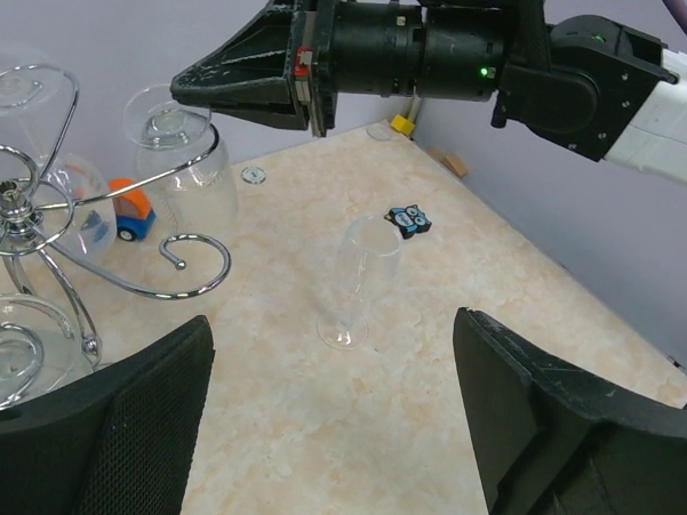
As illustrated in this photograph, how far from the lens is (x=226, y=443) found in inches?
20.71

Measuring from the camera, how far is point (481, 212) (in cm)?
88.0

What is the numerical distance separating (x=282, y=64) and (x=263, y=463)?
40.3 centimetres

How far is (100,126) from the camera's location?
63.1 centimetres

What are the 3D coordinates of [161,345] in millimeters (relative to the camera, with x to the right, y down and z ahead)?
(-43, 21, 115)

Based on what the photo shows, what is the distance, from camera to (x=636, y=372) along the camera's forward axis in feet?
2.325

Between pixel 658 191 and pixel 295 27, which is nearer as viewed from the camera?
pixel 295 27

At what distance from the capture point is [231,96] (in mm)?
312

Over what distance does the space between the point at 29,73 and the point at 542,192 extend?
0.788m

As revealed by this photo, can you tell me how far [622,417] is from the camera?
7.1 centimetres

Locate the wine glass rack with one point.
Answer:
[20, 208]

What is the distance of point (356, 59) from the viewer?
29.0 centimetres

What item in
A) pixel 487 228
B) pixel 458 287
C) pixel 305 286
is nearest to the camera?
pixel 305 286

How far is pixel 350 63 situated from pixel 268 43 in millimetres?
59

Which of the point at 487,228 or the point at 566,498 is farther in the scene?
the point at 487,228

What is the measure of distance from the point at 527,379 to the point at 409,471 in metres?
0.505

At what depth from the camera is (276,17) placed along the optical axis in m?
0.308

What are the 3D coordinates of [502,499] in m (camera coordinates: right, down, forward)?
(0.035, 0.053, 0.108)

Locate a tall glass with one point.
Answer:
(359, 276)
